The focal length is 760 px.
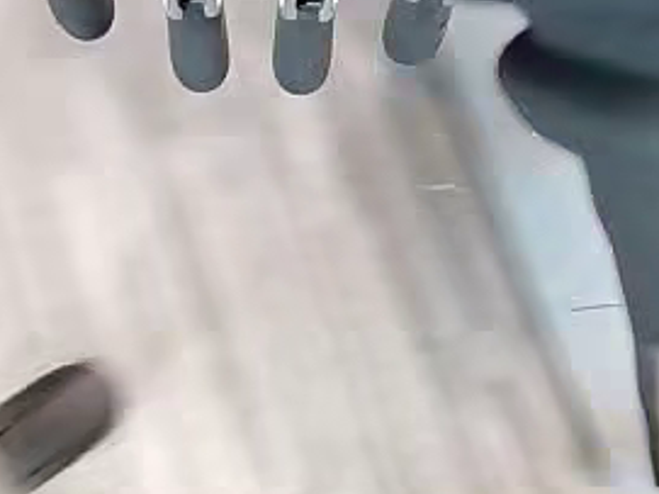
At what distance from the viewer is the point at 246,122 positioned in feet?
2.005

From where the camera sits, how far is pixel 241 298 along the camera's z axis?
1.961ft

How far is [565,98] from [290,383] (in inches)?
21.51

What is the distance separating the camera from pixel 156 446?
56.2 cm

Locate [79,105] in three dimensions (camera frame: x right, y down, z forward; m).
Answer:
(-0.192, -0.108, 0.560)

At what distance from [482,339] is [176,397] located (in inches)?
10.63

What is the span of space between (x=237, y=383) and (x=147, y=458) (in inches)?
3.33

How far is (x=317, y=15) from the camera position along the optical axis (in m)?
0.180

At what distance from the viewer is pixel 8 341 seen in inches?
20.94

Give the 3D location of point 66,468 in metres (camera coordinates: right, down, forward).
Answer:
(-0.185, 0.154, 0.536)

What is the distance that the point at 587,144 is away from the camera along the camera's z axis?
7.7cm

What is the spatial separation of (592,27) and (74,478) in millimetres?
542

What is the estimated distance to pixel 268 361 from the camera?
0.602 meters

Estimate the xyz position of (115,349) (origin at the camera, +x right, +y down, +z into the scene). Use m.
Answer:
(-0.159, 0.074, 0.557)

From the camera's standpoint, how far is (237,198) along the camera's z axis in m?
0.604

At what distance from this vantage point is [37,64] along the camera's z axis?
550mm

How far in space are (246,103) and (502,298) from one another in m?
0.283

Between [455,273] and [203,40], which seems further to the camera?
[455,273]

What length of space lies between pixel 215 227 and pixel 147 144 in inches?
3.31

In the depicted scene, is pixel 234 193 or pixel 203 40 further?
pixel 234 193
